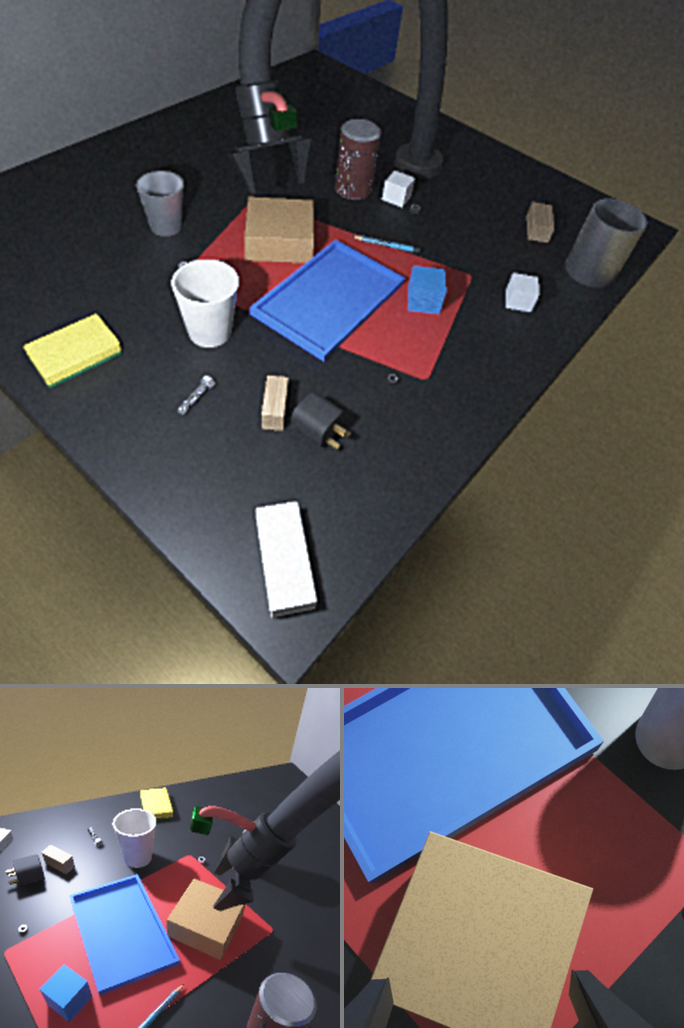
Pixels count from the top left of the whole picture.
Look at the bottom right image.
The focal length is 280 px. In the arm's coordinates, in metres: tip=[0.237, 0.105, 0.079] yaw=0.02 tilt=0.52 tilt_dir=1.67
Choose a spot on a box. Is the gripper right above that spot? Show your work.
Box: at (481, 938)
Where the gripper would land: (484, 960)
Error right in the image ≈ -0.001 m
Error up in the image ≈ 0.012 m
Image right, in the arm's axes = (cos(yaw), sin(yaw)) = (cos(0.02), sin(0.02)) = (1.000, 0.020)
Image up, in the arm's axes = (-sin(yaw), cos(yaw)) = (-0.020, 1.000)
Move = error right × image right + error up × image up = -0.001 × (1.000, 0.020) + 0.012 × (-0.020, 1.000) = (-0.001, 0.012) m
New position = tip + move = (0.237, 0.105) + (-0.001, 0.012) = (0.236, 0.117) m
Distance to move = √((-0.001)² + 0.012²) = 0.012 m
Lined up (within 0.02 m)? 0.012 < 0.02, so yes
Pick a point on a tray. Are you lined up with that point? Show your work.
Tray: at (436, 762)
Where the gripper would land: (484, 960)
Error right in the image ≈ -0.033 m
Error up in the image ≈ 0.145 m
Image right, in the arm's axes = (cos(yaw), sin(yaw)) = (cos(0.02), sin(0.02)) = (1.000, 0.020)
Image up, in the arm's axes = (-sin(yaw), cos(yaw)) = (-0.020, 1.000)
Move = error right × image right + error up × image up = -0.033 × (1.000, 0.020) + 0.145 × (-0.020, 1.000) = (-0.036, 0.144) m
New position = tip + move = (0.237, 0.105) + (-0.036, 0.144) = (0.201, 0.249) m
Distance to move = √((-0.036)² + 0.144²) = 0.148 m
Lined up (within 0.02 m)? 0.148 ≥ 0.02, so no
